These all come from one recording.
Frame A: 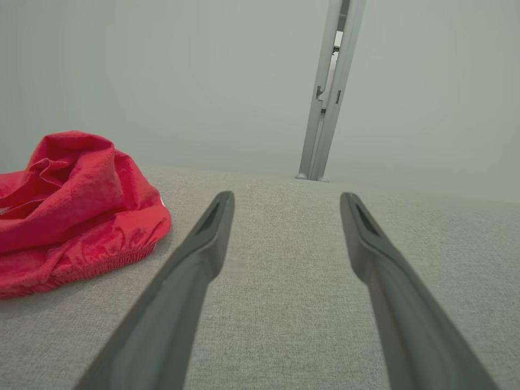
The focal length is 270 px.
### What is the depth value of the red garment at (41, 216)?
About 213 mm

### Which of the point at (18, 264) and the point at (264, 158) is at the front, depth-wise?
The point at (18, 264)

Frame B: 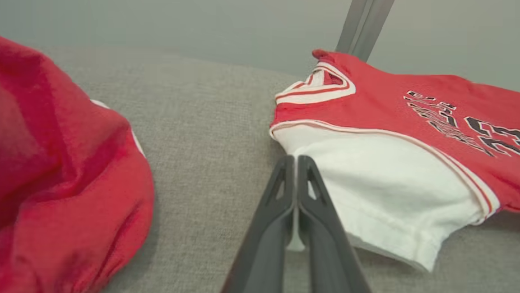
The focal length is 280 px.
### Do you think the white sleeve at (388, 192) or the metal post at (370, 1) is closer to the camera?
The white sleeve

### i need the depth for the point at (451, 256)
About 170 mm

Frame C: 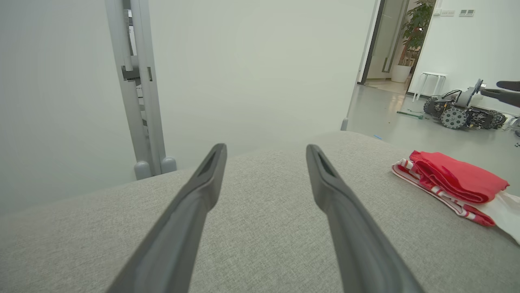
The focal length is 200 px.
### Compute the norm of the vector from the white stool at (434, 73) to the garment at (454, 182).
About 3510 mm

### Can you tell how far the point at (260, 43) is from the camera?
About 653 mm

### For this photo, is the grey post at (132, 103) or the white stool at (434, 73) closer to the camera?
The grey post

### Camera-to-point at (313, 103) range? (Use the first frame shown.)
About 729 mm

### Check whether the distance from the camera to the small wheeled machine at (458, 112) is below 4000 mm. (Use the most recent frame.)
Yep

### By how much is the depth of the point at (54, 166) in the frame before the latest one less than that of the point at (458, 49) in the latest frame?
2403 mm

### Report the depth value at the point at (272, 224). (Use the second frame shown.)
About 74 mm

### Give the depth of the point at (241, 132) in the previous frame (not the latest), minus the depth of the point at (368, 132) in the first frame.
-523 mm

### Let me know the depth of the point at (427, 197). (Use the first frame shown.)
About 485 mm

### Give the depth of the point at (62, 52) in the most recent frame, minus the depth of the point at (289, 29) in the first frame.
-233 mm

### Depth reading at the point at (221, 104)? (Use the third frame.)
About 658 mm

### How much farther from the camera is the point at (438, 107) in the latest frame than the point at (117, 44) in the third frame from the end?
1365 mm

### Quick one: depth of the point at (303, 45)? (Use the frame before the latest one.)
About 613 mm

